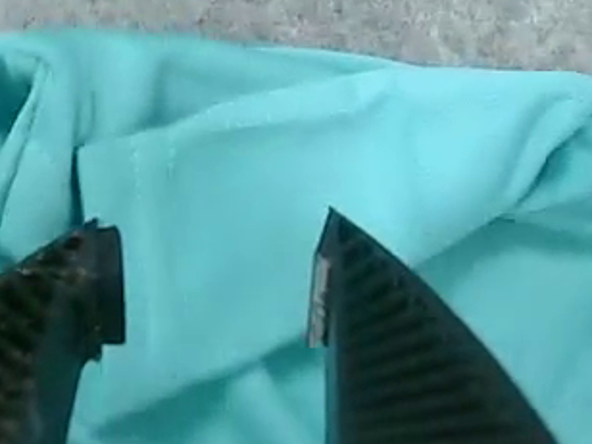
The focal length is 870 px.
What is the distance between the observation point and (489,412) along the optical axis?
9.8cm

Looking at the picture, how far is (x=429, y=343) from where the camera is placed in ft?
0.355

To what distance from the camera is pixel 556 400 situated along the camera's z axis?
0.187 metres

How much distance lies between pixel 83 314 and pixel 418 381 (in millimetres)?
45

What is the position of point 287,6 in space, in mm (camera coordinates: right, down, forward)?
(-2, -49, 195)

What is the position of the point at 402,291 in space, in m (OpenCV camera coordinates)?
(0.014, 0.009, 0.118)

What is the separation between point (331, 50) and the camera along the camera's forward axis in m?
0.190

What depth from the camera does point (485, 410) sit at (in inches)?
3.85

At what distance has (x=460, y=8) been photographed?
201mm

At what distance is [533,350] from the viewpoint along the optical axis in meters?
0.184

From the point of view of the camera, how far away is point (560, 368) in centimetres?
18.6

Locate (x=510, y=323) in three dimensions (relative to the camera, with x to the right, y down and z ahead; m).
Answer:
(0.041, 0.019, 0.182)

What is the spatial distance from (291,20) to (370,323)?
0.334ft

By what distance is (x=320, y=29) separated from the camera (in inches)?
7.72
